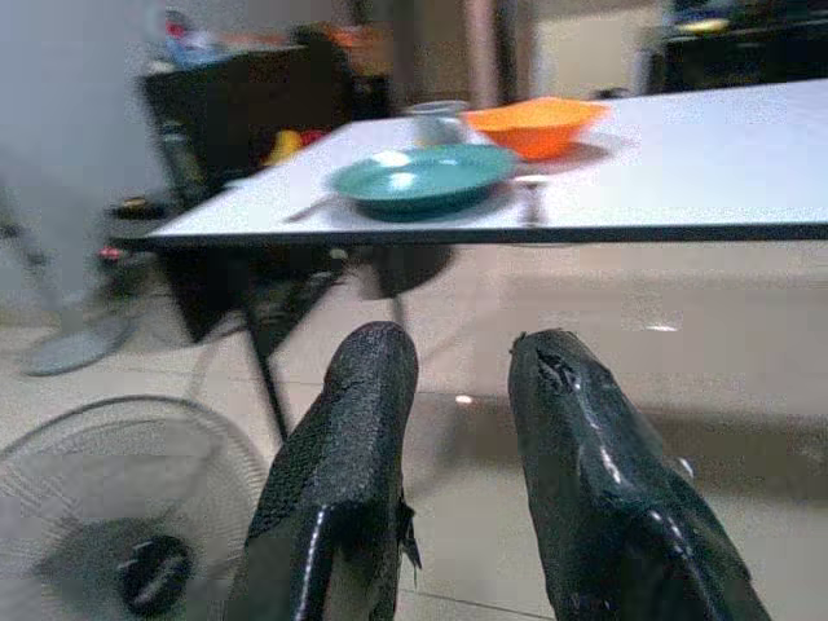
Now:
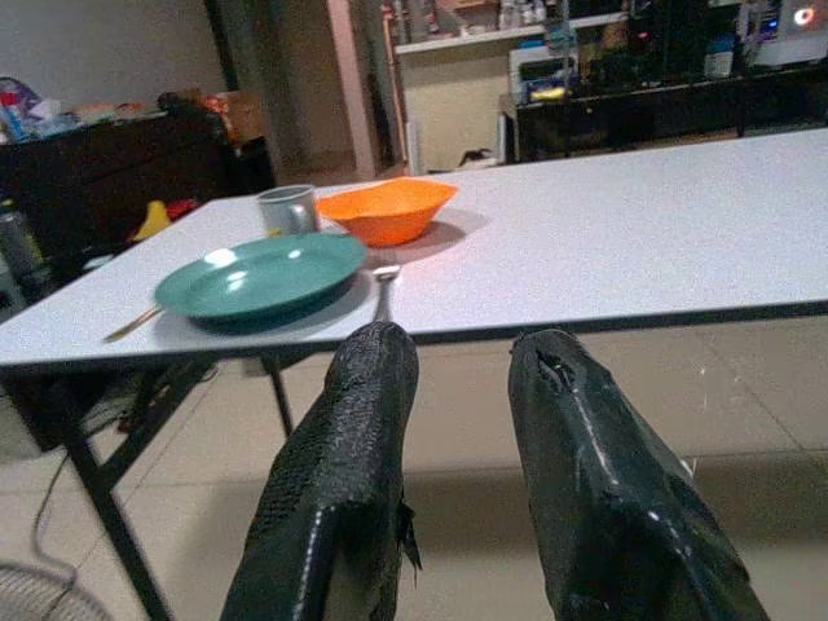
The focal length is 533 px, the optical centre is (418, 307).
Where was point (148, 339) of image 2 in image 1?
[321, 221]
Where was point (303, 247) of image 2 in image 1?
[452, 156]
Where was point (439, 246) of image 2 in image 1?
[580, 162]
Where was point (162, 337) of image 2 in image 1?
[334, 220]
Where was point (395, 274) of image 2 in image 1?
[537, 182]
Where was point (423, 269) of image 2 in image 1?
[566, 180]
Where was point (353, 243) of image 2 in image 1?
[502, 152]
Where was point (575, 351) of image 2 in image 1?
on the gripper
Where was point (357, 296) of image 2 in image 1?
[504, 197]
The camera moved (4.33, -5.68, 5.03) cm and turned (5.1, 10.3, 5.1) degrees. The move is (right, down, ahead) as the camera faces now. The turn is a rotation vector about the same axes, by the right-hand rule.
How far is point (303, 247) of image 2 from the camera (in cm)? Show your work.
In image 1: (452, 156)
Lens distortion: small
With the camera's turn undone = (452, 156) rotated by (-5.1, -10.3, -5.1) degrees = (345, 207)
Disparity in x = 345 − 303 = 42 px
Pixels from centre = 345 − 418 = -73 px
Depth = (focal length × move right − pixels from centre × move ahead) / disparity = (533 × 4.33 − (-73) × 5.03) / 42 = (2307.89 − (-367.19)) / 42 = 2675.08 / 42 = 63.7 cm
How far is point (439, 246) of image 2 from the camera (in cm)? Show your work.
In image 1: (580, 162)
Lens distortion: small
With the camera's turn undone = (580, 162) rotated by (-5.1, -10.3, -5.1) degrees = (467, 207)
Disparity in y = 207 − 246 = -39 px
Pixels from centre = 207 − 307 = -100 px
Depth = (focal length × move down − pixels from centre × move ahead) / disparity = (533 × (-5.68) − (-100) × 5.03) / (-39) = (-3027.44 − (-503)) / (-39) = -2524.44 / (-39) = 64.7 cm
